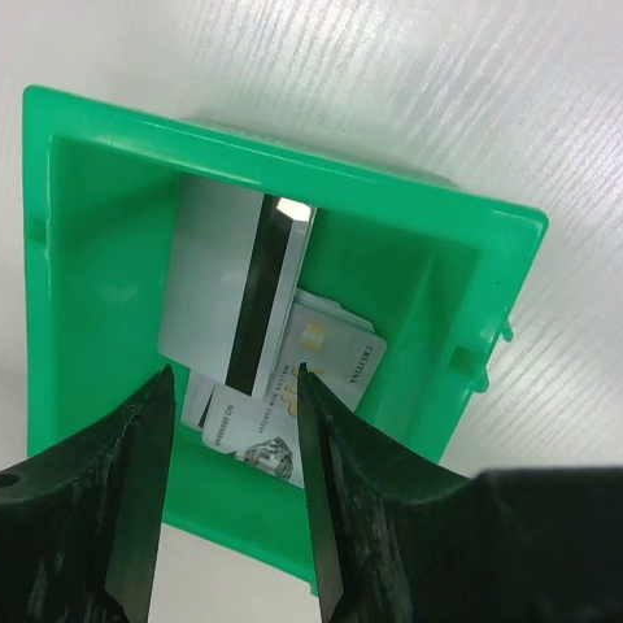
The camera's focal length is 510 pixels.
I need to know whether the silvery credit card seen at (256, 431) is less than 1.7 inches from the hand's fingertips.
No.
How far past the fingertips, in the pointing direction, is the green bin seen at (426, 258)?
Approx. 2.0 inches.
Relative to my gripper, is the green bin seen at (426, 258) on the left or the right?
Right!
